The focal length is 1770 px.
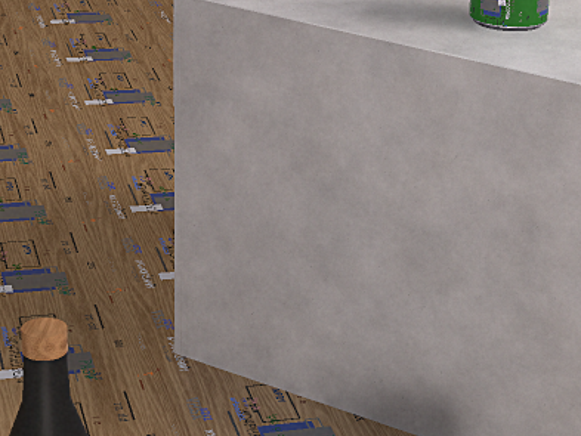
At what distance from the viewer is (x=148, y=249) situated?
6.171 ft

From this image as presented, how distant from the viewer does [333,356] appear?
61.11 inches

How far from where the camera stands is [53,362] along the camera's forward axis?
1183 mm

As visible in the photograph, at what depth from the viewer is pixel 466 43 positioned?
141.9 centimetres

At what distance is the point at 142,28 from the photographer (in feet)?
8.58

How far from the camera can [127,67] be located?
244.6 centimetres

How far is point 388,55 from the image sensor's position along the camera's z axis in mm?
1422

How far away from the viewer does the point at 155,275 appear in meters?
1.82

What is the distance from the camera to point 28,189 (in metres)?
2.02

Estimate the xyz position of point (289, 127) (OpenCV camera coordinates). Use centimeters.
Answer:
(-0.1, -7.6, 150.1)

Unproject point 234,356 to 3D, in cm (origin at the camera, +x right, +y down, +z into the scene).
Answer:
(-5.1, 12.7, 161.9)

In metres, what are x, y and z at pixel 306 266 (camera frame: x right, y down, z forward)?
(0.014, 0.042, 1.538)
